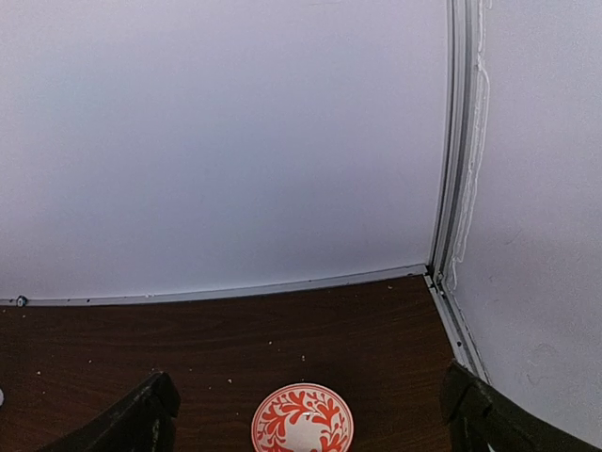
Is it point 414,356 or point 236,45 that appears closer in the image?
point 236,45

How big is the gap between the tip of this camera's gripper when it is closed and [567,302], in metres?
0.305

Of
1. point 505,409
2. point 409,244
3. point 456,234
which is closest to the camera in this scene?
point 505,409

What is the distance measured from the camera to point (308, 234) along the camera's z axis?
20.30 inches

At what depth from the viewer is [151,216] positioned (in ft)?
1.585

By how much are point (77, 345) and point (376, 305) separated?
22.05 inches

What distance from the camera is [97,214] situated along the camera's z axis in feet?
1.561

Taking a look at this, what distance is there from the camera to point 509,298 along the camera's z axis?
0.352 meters

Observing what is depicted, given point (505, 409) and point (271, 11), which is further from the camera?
point (271, 11)

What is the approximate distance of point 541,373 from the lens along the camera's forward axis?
268 millimetres

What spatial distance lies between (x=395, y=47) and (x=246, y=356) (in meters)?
0.480

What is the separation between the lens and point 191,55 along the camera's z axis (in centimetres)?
35.1

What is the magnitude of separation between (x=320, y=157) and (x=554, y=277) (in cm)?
33.8

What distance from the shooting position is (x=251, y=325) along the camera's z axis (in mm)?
493

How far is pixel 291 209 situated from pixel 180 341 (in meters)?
0.285

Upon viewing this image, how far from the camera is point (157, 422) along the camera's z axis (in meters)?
0.080

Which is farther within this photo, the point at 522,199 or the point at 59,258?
the point at 59,258

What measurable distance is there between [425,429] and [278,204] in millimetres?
379

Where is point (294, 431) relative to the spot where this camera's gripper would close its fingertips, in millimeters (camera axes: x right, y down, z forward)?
(-15, 199, 241)

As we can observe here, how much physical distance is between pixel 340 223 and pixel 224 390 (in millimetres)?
311

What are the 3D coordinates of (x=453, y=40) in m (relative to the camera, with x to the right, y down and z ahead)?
(0.199, -0.246, 0.349)

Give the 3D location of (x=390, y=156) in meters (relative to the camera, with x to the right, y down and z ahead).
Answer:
(0.124, -0.098, 0.446)

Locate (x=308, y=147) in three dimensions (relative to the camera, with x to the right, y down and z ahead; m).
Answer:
(0.005, -0.106, 0.433)

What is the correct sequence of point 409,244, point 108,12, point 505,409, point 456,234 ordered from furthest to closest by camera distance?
1. point 409,244
2. point 456,234
3. point 108,12
4. point 505,409

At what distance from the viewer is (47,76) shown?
0.335 m

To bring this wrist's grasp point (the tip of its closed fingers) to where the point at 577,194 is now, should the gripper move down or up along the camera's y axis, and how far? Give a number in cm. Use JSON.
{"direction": "up", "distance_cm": 8.3}

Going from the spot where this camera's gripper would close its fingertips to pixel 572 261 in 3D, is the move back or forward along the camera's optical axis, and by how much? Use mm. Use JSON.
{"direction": "forward", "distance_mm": 146}
